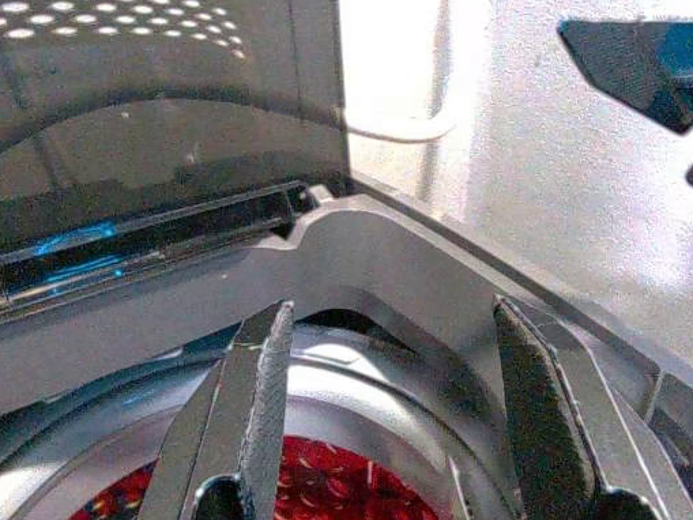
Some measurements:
**For this image, determine the depth of the spot at (554, 147). Tell me briefly.**
Around 657 mm.

**which is deeper the spot at (613, 169) or the spot at (268, 424)
Tell me briefly.**
The spot at (613, 169) is deeper.

**How much deeper does the spot at (456, 308) sit in the image than the spot at (166, 501)? Tell me briefly.**
298 mm, approximately.

**Looking at this photo, what's the depth of the spot at (369, 390)? Tell me briefly.**
Roughly 448 mm from the viewpoint.

**How far off is the spot at (228, 83) from whoever took this picture? Tell me briefly.**
Roughly 372 mm.

**Checking: how far is the spot at (166, 501) from the spot at (613, 169)? Tell me briefly.**
Approximately 637 mm.

**What's the as-the-crow-flies distance from the spot at (554, 147) to the spot at (369, 390)? Tell me briefly.**
Close to 387 mm.

**Now find how far the spot at (268, 424) is from the spot at (456, 308). Tell me briefly.**
Close to 291 mm.

